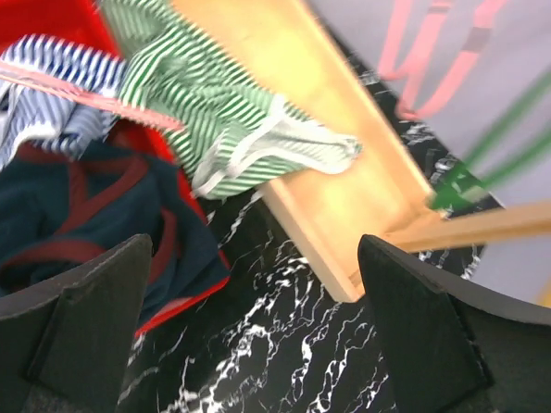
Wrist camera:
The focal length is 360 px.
Which direction, right or left, would you tug the blue-and-white striped garment located at column 2, row 116 to get it farther from the middle of the image?
Options: right | left
left
Would the centre of the photo get closer to the navy garment located at column 60, row 211 if the navy garment located at column 60, row 211 were nudged slightly leftward?
Options: no | yes
no
